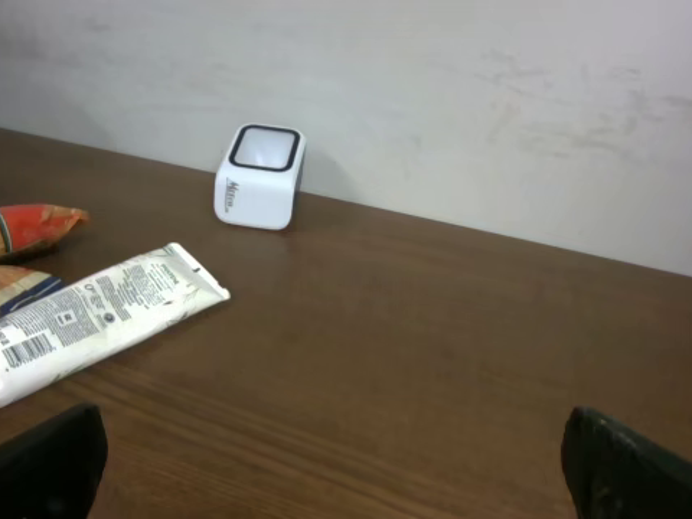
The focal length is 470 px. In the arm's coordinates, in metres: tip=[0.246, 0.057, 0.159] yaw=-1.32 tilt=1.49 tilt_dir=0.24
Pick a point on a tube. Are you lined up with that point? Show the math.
Tube: at (69, 335)
Going straight down, the gripper lands: below the image
Offset right in the image ≈ -0.161 m
Offset up in the image ≈ 0.178 m
Image right, in the arm's axes = (cos(yaw), sin(yaw)) = (cos(-1.32), sin(-1.32)) = (0.248, -0.969)
Image up, in the arm's axes = (-sin(yaw), cos(yaw)) = (0.969, 0.248)
Move = offset right · image right + offset up · image up = -0.161 · (0.248, -0.969) + 0.178 · (0.969, 0.248) = (0.133, 0.200) m
Target = tip + move = (0.246, 0.057) + (0.133, 0.200) = (0.379, 0.257) m
Length of the move = √(0.133² + 0.200²) = 0.240 m
Lined up (within 0.02 m)? 0.240 ≥ 0.02, so no
